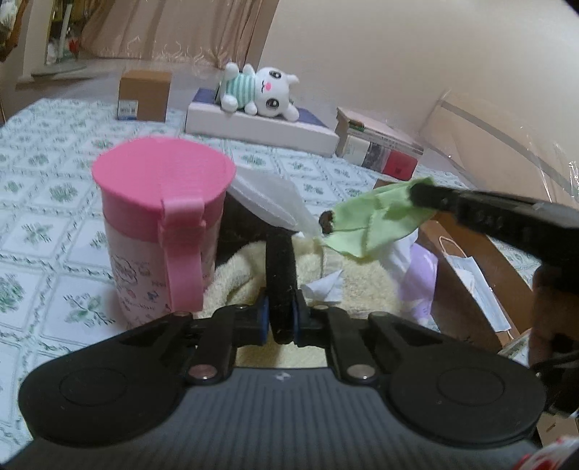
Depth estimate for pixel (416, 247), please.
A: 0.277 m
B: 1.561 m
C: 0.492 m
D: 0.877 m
A
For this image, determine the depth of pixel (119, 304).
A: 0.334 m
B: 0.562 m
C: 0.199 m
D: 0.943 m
C
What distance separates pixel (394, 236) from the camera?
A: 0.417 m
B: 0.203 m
B
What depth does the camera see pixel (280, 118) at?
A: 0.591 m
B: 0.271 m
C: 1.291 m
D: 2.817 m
A
